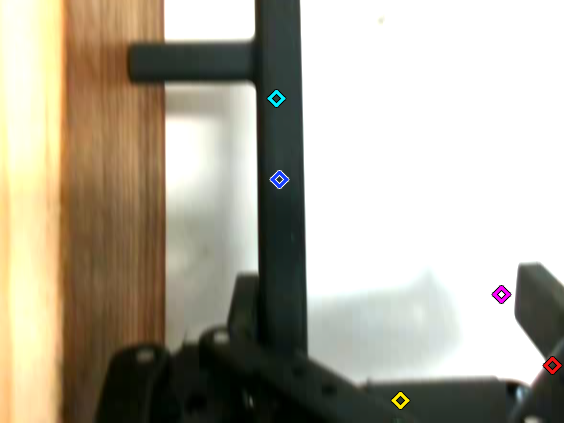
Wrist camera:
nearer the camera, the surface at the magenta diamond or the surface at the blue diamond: surface at the blue diamond
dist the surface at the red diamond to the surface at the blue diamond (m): 0.081
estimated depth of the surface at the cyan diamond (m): 0.161
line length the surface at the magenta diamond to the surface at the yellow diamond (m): 0.148
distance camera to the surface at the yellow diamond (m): 0.110
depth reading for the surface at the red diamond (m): 0.110
